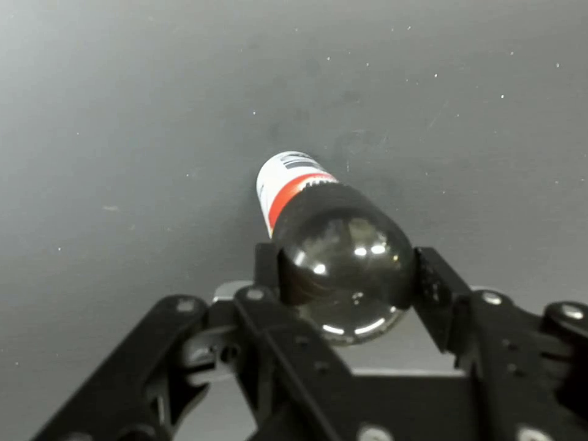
From the lens, the point at [419, 107] is about 34.7 cm away.
Measured in 3D, the distance from the point at [419, 107] to the lid at [345, 239] is 22.7 cm.
The estimated depth of the lid at [345, 239] from the camera is 15.5 cm.
